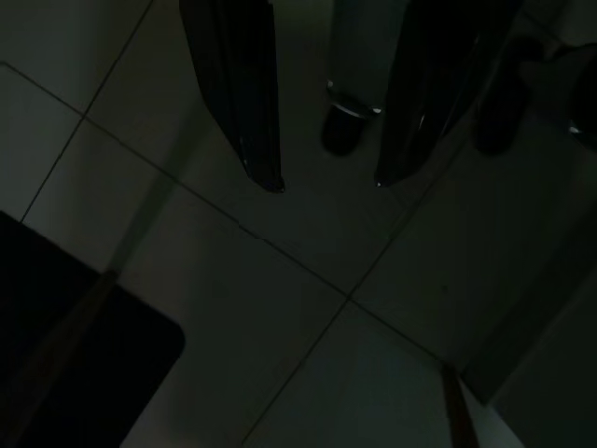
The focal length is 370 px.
Input: Looking at this photo, is the point at x=56, y=366 or the point at x=112, y=288 farther from where the picture was taken?
A: the point at x=112, y=288
B: the point at x=56, y=366
Output: A: the point at x=112, y=288
Input: Using depth, how far is the point at x=56, y=366 from the point at x=163, y=158?
A: 38.8 cm
B: 27.6 cm
C: 19.7 cm
D: 54.5 cm
Output: A: 38.8 cm
Input: what's the real distance the point at x=90, y=117 to the point at x=415, y=383
A: 175.7 cm
B: 39.2 cm
C: 18.5 cm
D: 83.0 cm
Output: D: 83.0 cm
Input: What's the distance from my viewpoint to the point at x=245, y=242?
A: 211.6 cm
B: 362.7 cm
C: 72.0 cm
D: 123.4 cm
Output: C: 72.0 cm
Input: camera to the point at x=415, y=383 distance pls
A: 74.9 cm
B: 215.3 cm
C: 44.2 cm
D: 127.0 cm
Output: A: 74.9 cm
Input: Estimate depth: the point at x=163, y=158.
A: 101.0 cm
B: 70.0 cm
Output: B: 70.0 cm
